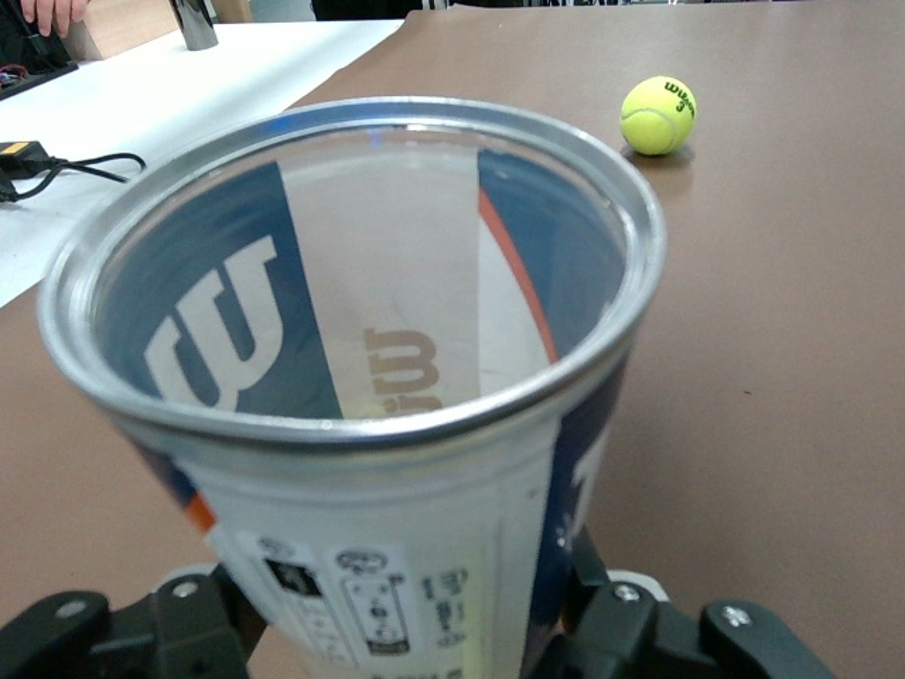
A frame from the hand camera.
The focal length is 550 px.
(1) Range to the ball?
Solution: 49.5cm
(2) Can you tell how far the can is from the camera?
Solution: 16.4cm
(3) How wide is the ball, so I know how far to open the claw?
Solution: 6.6cm
